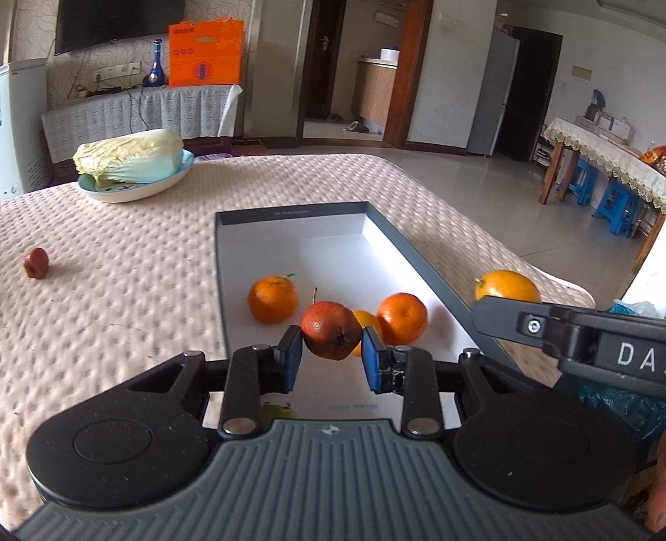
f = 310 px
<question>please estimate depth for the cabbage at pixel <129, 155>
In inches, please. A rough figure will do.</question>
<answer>15 in.</answer>
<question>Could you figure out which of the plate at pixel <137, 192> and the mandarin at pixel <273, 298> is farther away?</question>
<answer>The plate.</answer>
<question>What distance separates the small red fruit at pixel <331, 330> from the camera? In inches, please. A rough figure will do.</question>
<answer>6 in.</answer>
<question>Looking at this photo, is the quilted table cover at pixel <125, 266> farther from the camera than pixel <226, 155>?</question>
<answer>No.</answer>
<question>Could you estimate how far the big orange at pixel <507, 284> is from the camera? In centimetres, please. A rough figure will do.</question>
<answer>14 cm.</answer>
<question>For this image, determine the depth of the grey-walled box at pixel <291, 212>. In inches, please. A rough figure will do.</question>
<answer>13 in.</answer>
